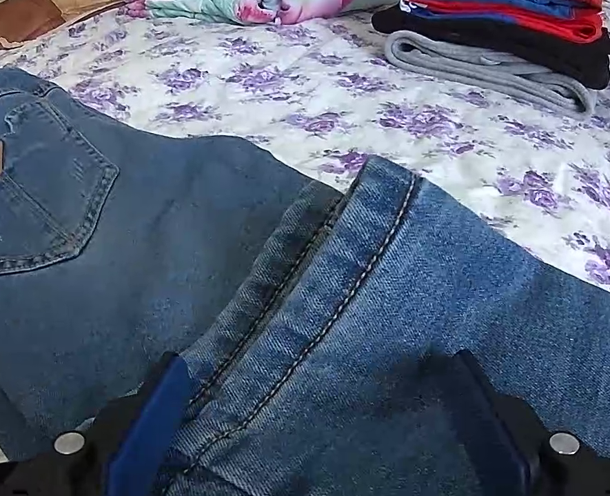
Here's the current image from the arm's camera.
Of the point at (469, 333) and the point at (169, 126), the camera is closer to the point at (469, 333).
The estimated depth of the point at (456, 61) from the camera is 16.0 in.
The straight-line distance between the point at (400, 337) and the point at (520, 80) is 15.0 in.
